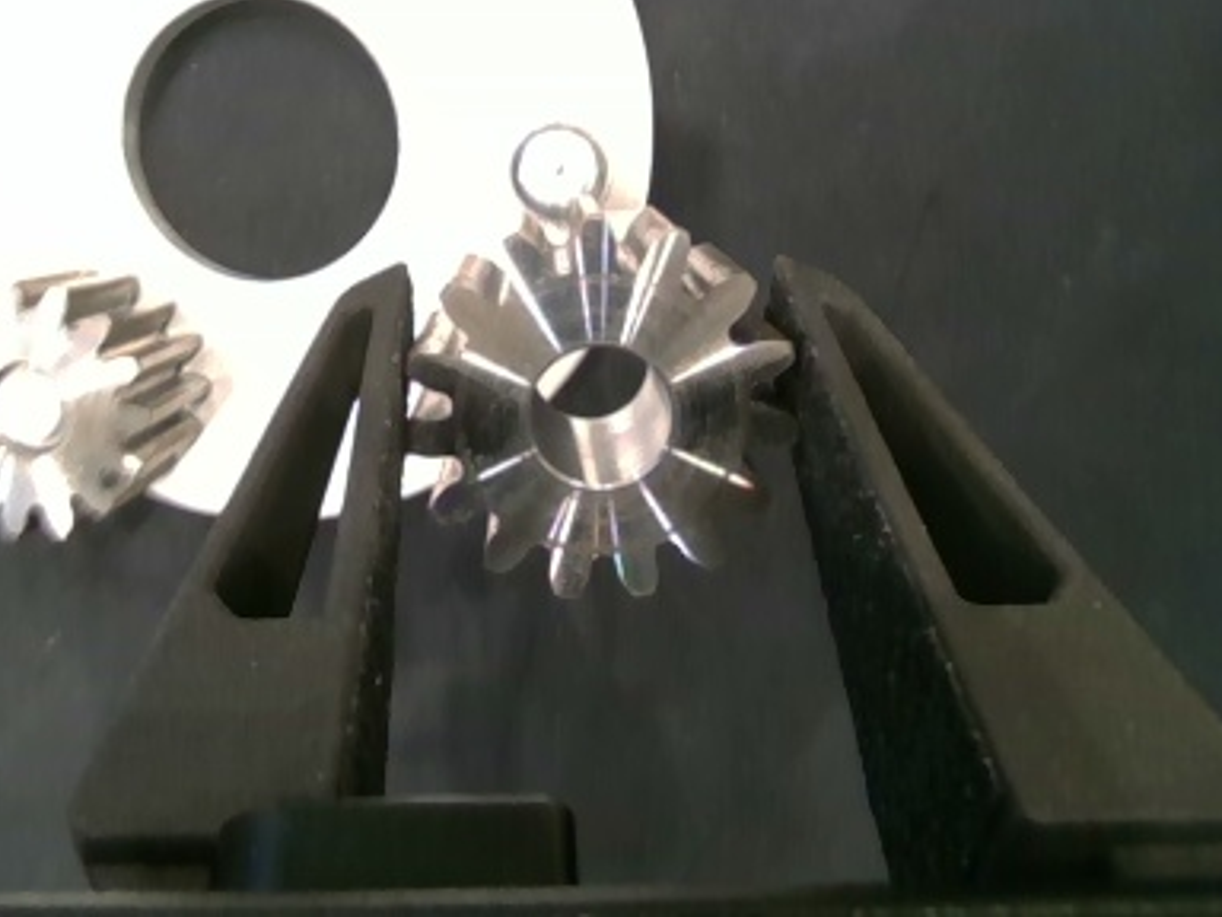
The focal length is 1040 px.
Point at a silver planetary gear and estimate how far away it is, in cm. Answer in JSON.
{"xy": [631, 345], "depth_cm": 10.7}
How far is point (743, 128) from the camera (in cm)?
18.3
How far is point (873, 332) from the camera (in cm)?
10.3
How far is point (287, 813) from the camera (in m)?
0.061
